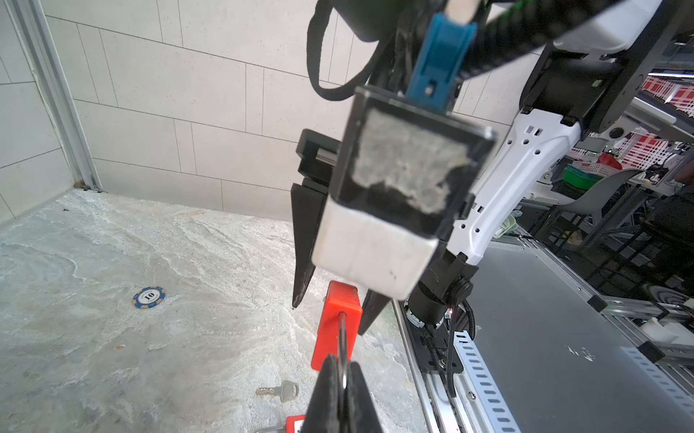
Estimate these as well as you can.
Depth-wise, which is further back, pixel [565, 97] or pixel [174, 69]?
pixel [174, 69]
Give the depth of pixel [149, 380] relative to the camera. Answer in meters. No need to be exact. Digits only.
0.29
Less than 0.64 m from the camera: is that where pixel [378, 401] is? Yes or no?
Yes
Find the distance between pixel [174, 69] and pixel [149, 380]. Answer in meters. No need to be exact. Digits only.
0.54
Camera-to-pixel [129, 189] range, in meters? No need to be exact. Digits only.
0.63
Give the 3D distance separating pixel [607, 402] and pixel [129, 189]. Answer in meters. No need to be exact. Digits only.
1.07
